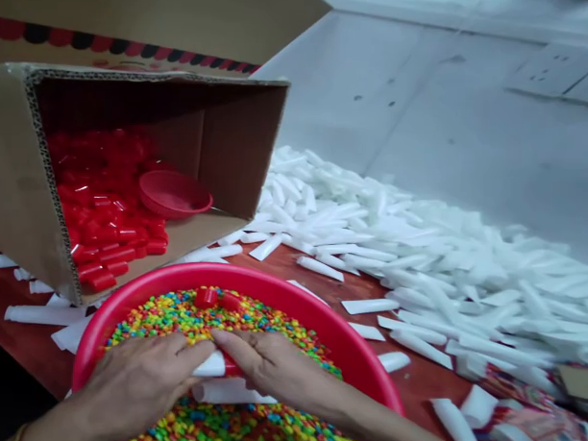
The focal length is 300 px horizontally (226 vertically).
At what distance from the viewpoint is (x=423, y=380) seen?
0.581 meters

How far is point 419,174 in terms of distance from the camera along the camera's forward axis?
3.278 ft

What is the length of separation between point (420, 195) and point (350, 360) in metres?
0.724

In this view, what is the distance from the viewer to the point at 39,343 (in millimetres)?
281

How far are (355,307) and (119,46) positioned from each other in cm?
74.8

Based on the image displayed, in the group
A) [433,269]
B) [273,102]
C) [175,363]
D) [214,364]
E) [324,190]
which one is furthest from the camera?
[324,190]

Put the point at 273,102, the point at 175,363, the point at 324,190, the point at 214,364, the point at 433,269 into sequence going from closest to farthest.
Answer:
the point at 175,363, the point at 214,364, the point at 273,102, the point at 433,269, the point at 324,190

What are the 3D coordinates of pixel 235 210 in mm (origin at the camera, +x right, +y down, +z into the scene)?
(-109, -25, 591)

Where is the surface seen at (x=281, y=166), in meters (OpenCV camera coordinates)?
(-0.040, -0.195, 0.889)

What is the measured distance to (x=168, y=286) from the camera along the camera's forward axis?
374 mm

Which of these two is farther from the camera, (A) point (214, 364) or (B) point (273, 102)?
(B) point (273, 102)

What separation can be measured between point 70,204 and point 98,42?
348mm

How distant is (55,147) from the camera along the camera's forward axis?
40.6 centimetres

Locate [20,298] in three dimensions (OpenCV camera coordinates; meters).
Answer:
(-0.359, 0.142, 0.304)

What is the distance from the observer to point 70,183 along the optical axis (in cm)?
35.5

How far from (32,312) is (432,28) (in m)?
1.010

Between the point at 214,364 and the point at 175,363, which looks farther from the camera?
the point at 214,364

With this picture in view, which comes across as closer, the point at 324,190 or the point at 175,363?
the point at 175,363

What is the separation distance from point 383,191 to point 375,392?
25.82 inches

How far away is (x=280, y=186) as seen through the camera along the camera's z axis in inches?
33.25

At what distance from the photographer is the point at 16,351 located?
0.852 ft

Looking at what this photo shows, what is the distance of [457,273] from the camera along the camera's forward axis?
819mm

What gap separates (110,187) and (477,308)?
0.779m
